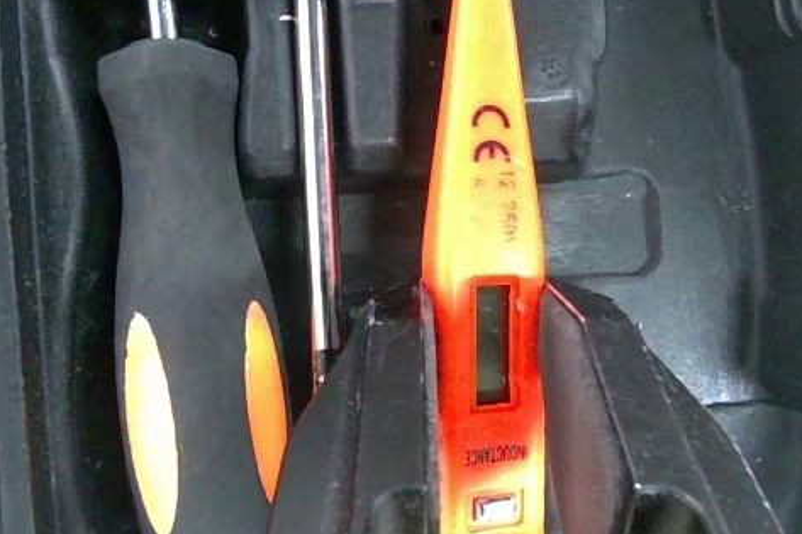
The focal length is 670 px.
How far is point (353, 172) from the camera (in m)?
0.107
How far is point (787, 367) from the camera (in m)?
0.121
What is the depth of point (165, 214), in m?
0.096
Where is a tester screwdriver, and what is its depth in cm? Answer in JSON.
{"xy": [484, 229], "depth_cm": 9.2}
